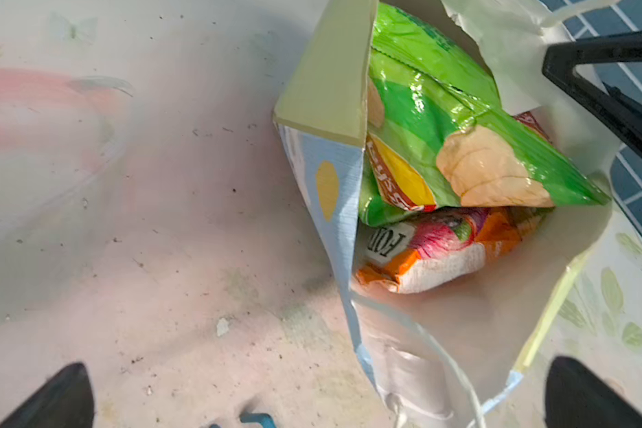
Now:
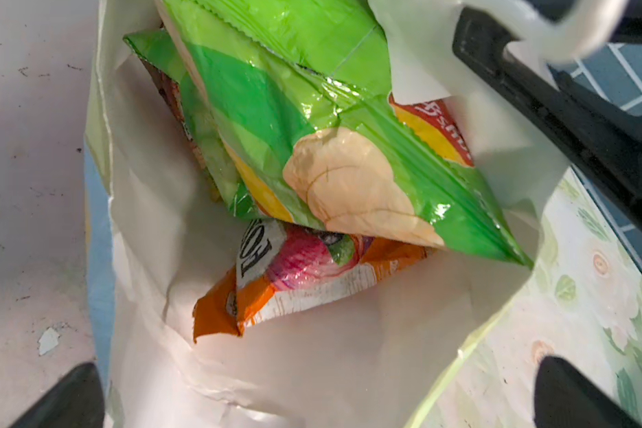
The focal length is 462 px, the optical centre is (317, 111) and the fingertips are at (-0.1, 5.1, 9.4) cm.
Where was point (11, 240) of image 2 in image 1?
[194, 252]
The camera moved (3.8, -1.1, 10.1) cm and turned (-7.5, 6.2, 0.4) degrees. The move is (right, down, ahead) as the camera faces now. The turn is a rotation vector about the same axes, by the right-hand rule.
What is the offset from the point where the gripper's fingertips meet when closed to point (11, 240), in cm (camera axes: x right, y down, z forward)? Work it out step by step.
Match in image 1: (194, 252)
Lens distortion: small
With the camera's turn undone = (194, 252) rotated by (7.5, -6.2, -0.4) degrees = (144, 193)
Disparity in x = 144 - 11 = 133 px
Pixels from centre = 144 - 317 = -173 px
Depth = (focal length × move right - pixels from centre × move ahead) / disparity = (462 × 3.8 - (-173) × 10.1) / 133 = (1755.6 - (-1747.3)) / 133 = 3502.9 / 133 = 26.3 cm
Right of the camera ≈ -17.3 cm
Down from the camera ≈ 6.7 cm
Offset = (right, down, depth) - fingertips = (-17.3, 6.7, 26.3) - (-0.1, 5.1, 9.4) = (-17.2, 1.6, 16.9) cm
Between the fingers? no
